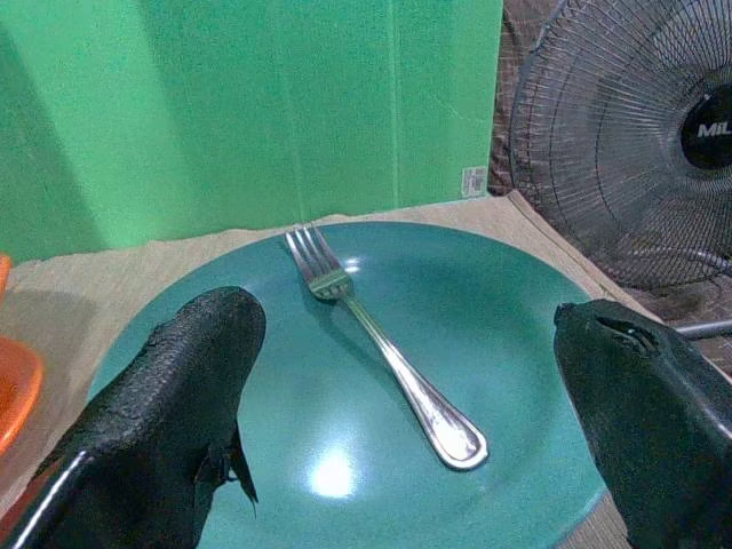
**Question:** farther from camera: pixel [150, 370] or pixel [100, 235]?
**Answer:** Pixel [100, 235]

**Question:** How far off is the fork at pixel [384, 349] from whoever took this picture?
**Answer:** Around 22.4 cm

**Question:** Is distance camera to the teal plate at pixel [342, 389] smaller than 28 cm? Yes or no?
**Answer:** Yes

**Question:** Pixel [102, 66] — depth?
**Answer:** Around 30.5 cm

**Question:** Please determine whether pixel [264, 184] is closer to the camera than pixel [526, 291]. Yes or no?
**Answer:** No

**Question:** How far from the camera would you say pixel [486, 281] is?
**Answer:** Around 25.3 cm

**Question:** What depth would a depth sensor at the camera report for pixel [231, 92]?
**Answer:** Around 32.7 cm

